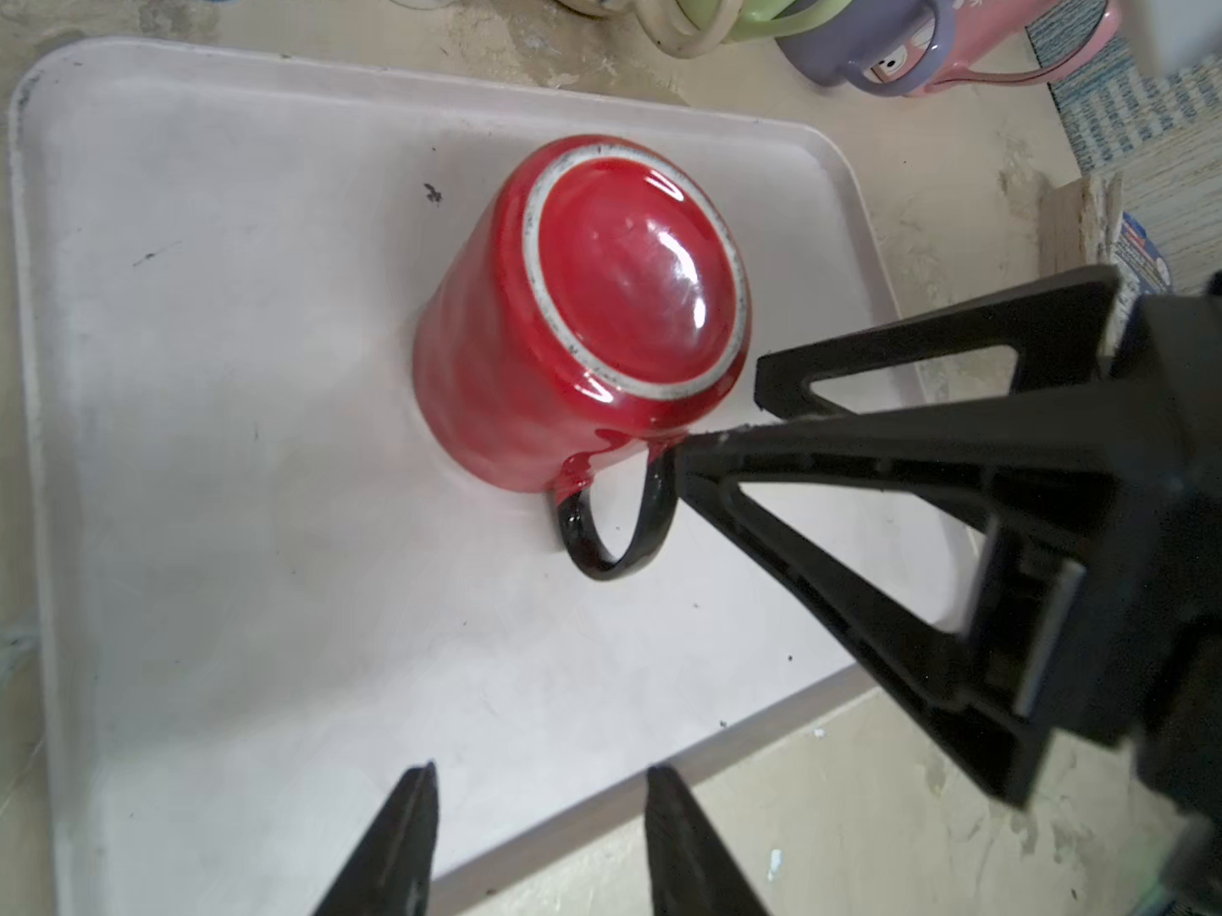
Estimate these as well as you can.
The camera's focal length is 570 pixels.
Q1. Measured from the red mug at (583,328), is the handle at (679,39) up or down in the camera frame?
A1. Up

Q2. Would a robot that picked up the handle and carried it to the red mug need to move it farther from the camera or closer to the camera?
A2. Closer

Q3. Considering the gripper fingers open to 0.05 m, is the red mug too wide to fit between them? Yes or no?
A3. Yes

